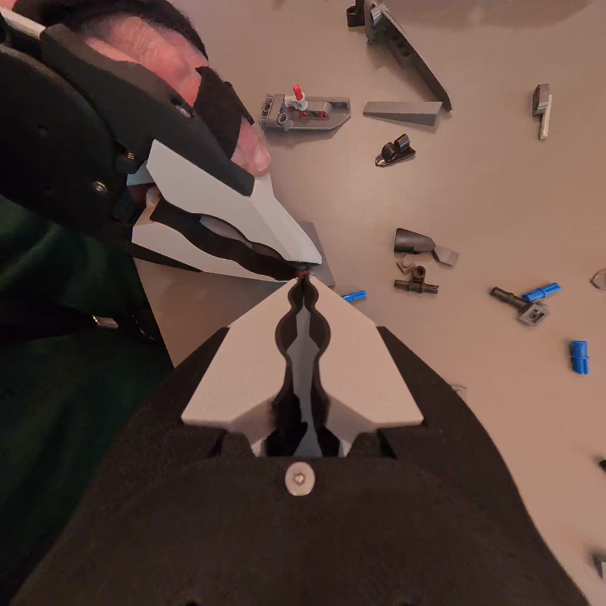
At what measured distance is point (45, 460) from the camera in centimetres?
14.7

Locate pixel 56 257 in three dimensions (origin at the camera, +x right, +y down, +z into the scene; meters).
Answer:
(-0.183, -0.034, 0.188)

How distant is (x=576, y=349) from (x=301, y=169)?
19.2 centimetres

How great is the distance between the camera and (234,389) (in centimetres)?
7.1

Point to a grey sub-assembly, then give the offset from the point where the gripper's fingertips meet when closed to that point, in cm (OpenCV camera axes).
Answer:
(305, 111), offset (0.1, -12.5, 3.3)

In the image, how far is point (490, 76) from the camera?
0.153 m

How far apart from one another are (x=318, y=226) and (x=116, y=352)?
0.583 ft

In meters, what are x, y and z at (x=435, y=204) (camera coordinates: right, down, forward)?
(0.081, -0.060, 0.155)

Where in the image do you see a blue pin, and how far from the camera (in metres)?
(354, 295), 0.160 metres

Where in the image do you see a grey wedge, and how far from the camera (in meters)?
[401, 113], 0.162 meters

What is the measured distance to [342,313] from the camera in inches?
4.00

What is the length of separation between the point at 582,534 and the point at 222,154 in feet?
0.768

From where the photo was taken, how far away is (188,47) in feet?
0.422

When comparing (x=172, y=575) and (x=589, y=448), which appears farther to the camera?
(x=589, y=448)

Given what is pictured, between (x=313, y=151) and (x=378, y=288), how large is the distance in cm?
11.2

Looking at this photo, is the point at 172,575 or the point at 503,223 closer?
the point at 172,575

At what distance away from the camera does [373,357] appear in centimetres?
8.2

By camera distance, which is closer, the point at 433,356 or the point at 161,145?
the point at 161,145

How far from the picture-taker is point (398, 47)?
0.165 metres

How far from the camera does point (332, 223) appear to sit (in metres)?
0.176
